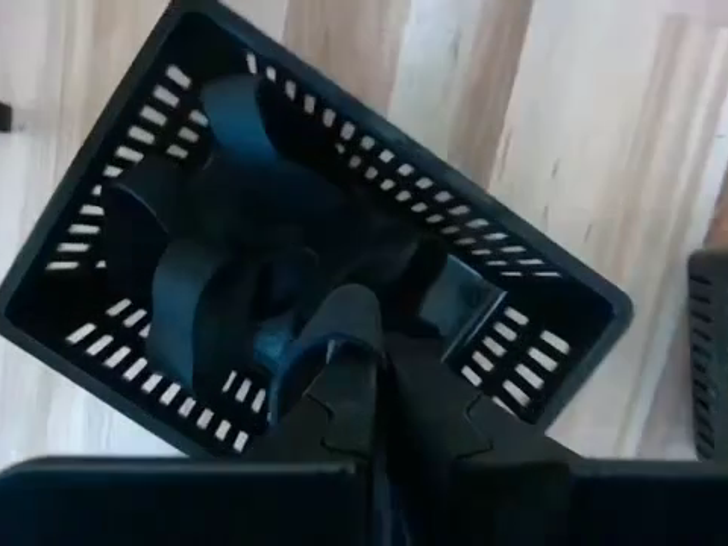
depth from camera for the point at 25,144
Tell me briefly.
0.178 m or so.
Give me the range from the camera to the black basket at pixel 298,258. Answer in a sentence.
The depth is 0.160 m.
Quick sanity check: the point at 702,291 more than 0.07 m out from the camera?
yes
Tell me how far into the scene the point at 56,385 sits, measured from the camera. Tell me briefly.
About 0.191 m.
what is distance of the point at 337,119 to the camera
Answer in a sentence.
It's about 0.141 m away.
